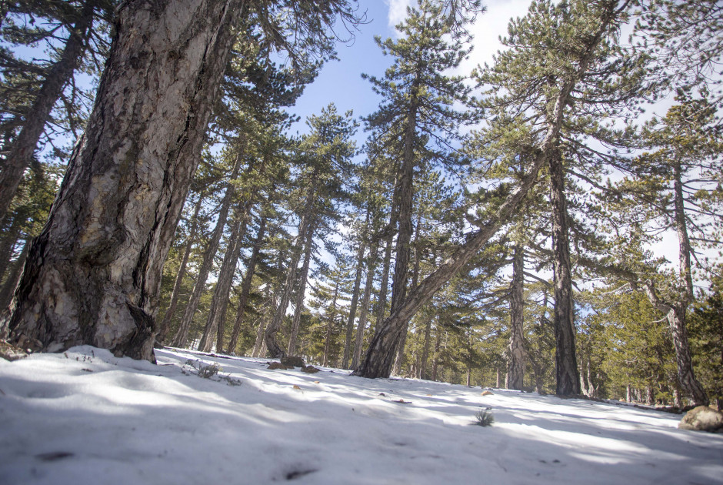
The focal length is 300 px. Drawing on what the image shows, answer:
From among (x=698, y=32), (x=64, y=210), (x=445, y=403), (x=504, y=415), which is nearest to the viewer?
(x=64, y=210)

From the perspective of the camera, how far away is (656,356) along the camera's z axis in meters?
13.6

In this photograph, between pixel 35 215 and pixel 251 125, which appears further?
pixel 35 215

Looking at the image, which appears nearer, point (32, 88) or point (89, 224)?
point (89, 224)

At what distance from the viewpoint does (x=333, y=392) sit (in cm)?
283

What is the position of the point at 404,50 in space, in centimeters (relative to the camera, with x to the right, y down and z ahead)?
(140, -631, 980)

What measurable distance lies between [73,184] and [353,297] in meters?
15.6

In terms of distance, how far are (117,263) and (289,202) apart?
46.1 ft

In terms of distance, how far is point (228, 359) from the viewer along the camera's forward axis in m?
5.74

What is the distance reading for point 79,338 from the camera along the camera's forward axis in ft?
6.83

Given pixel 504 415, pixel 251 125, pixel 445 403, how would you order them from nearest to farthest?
pixel 504 415 < pixel 445 403 < pixel 251 125

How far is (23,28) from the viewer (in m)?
6.89

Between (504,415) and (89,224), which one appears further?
(504,415)

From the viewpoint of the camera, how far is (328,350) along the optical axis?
3017cm

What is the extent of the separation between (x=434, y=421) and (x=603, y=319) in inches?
788

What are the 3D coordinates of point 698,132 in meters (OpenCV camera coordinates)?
(5.92, -1.93, 5.25)

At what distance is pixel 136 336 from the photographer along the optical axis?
2.35 metres

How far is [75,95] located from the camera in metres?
7.66

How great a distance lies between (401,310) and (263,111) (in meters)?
5.97

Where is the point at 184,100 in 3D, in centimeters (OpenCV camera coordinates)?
(-159, -128, 269)

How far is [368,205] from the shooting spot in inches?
497

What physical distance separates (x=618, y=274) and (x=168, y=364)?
10.3 m

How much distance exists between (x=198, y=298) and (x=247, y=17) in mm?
9761
